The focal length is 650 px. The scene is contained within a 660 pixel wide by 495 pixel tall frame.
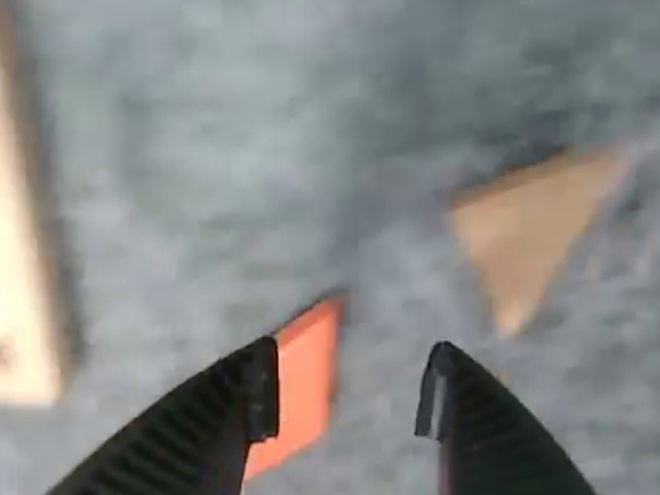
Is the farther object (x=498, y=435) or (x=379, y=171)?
(x=379, y=171)

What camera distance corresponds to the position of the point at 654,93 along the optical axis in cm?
12.0

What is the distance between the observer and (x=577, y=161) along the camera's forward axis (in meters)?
0.12

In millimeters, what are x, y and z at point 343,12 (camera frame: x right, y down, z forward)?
(2, -41, 114)

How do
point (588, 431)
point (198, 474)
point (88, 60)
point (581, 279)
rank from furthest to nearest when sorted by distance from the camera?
point (588, 431)
point (581, 279)
point (88, 60)
point (198, 474)

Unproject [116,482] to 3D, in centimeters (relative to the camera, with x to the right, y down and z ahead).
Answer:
(-2.9, 3.2, 8.7)

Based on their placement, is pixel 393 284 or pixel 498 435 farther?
pixel 393 284

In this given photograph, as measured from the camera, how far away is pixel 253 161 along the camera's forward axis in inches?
5.09

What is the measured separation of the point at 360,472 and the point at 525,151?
9.4 cm

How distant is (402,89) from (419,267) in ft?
0.13

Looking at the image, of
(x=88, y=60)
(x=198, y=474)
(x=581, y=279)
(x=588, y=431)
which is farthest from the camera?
(x=588, y=431)

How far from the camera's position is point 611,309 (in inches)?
5.65

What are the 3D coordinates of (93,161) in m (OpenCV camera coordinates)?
(-0.047, -0.017, 0.129)

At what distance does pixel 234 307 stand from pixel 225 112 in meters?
0.04

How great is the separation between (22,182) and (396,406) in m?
0.10

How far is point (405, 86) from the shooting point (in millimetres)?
121

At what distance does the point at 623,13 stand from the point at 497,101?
0.082ft

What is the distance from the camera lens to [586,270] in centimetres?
13.9

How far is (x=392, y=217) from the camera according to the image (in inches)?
5.26

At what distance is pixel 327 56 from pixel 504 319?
0.07 metres

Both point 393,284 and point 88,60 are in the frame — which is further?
point 393,284

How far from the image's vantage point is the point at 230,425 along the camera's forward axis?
0.10 m

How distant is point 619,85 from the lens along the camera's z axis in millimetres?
119
